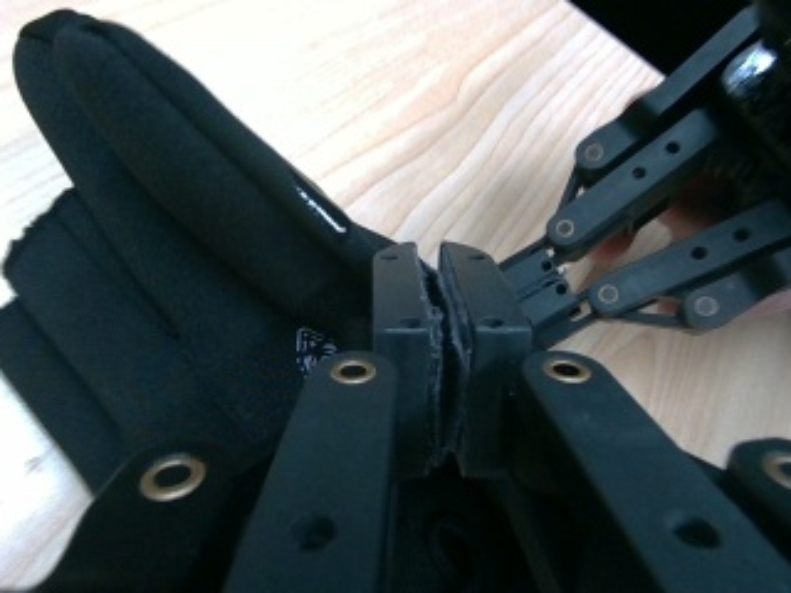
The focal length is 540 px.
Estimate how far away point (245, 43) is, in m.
0.216
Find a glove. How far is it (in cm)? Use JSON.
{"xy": [189, 265], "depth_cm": 14.8}
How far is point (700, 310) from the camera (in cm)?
13.1
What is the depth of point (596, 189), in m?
0.145
